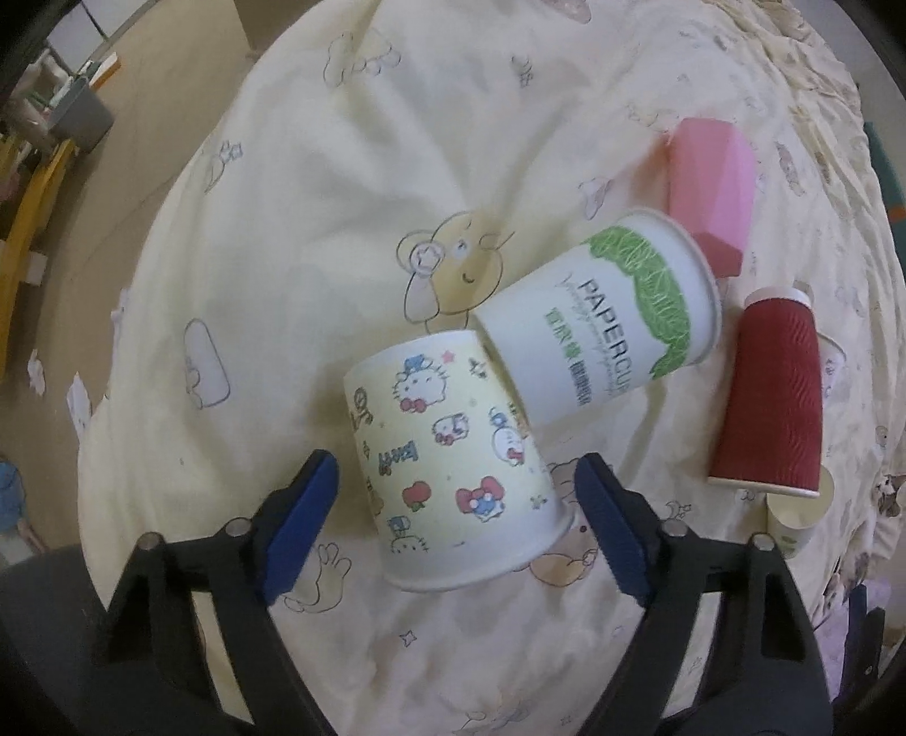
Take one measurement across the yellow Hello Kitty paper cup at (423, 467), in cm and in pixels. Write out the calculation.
Actual size ≈ 5.2 cm
Edges: (365, 486), (529, 434)
Size in pixels = √((529 − 365)² + (486 − 434)²) = 172 px
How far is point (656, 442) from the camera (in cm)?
16.4
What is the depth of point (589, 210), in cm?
15.7
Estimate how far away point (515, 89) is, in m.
0.13
